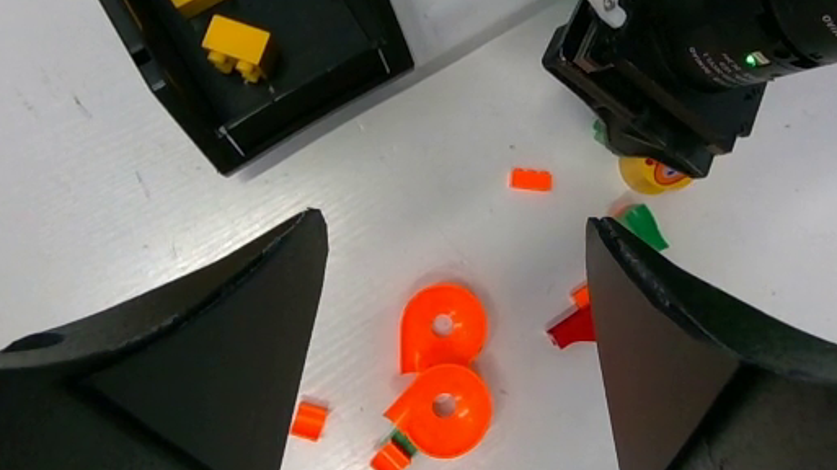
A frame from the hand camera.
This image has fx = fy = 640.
Q: Looking at a transparency of this image from the side where it reads correctly, is the black bin located at (172,105) to the right or left?
A: left
Q: Where, right or left, would the black bin located at (172,105) be in a top-bottom flipped copy of the picture?
A: left
